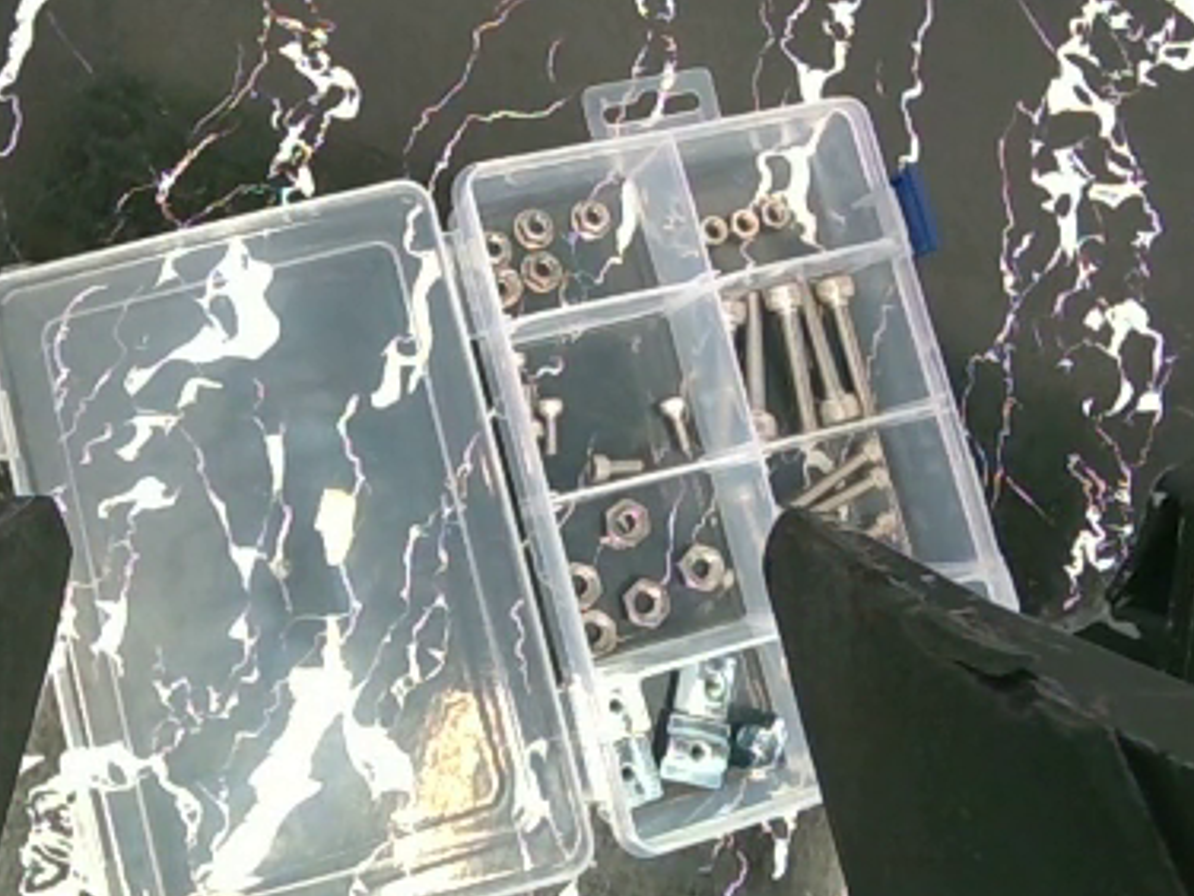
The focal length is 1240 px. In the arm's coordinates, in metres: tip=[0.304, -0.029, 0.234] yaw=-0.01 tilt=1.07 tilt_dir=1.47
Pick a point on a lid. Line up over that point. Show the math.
Lid: at (306, 681)
Going straight down, the gripper lands at: (296, 591)
Error right in the image ≈ 0.004 m
Error up in the image ≈ -0.026 m
Image right, in the arm's axes = (cos(yaw), sin(yaw)) = (cos(-0.01), sin(-0.01)) = (1.000, -0.010)
Image up, in the arm's axes = (-sin(yaw), cos(yaw)) = (0.010, 1.000)
Move = error right * image right + error up * image up = 0.004 * (1.000, -0.010) + (-0.026) * (0.010, 1.000) = (0.004, -0.026) m
Goal = tip + move = (0.304, -0.029) + (0.004, -0.026) = (0.308, -0.055) m
Distance to move = sqrt(0.004^2 + (-0.026)^2) = 0.026 m
Lined up to begin with (within 0.02 m)? 0.026 >= 0.02, so no
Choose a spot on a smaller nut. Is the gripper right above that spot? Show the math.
Smaller nut: at (643, 595)
Going straight down, the gripper lands at: (296, 591)
Error right in the image ≈ 0.106 m
Error up in the image ≈ 0.000 m
Image right, in the arm's axes = (cos(yaw), sin(yaw)) = (cos(-0.01), sin(-0.01)) = (1.000, -0.010)
Image up, in the arm's axes = (-sin(yaw), cos(yaw)) = (0.010, 1.000)
Move = error right * image right + error up * image up = 0.106 * (1.000, -0.010) + 0.000 * (0.010, 1.000) = (0.106, -0.001) m
Goal = tip + move = (0.304, -0.029) + (0.106, -0.001) = (0.410, -0.030) m
Distance to move = sqrt(0.106^2 + (-0.001)^2) = 0.106 m
Lined up (within 0.02 m)? 0.106 >= 0.02, so no
